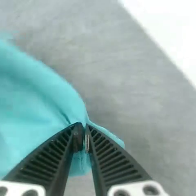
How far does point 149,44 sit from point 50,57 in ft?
0.654

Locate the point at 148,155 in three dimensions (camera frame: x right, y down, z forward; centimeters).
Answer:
(8.9, 10.1, 32.7)

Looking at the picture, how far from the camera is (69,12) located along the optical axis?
353 mm

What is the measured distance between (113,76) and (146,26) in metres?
0.134

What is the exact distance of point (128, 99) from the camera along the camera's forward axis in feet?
1.121

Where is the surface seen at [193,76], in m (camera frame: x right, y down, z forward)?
(0.196, -0.044, 0.383)

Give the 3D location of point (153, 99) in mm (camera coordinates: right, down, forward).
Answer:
(106, 4, 352)

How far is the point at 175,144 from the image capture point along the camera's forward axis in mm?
343

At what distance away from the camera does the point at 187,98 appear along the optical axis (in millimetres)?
370

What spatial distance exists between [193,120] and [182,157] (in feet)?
0.248

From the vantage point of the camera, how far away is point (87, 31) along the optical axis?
0.353 metres

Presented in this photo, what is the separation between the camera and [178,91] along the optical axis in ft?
1.208

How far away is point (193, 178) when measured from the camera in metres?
0.336

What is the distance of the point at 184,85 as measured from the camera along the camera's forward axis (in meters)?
0.374

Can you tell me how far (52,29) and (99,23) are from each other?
9.2cm

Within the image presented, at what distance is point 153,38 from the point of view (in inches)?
15.00
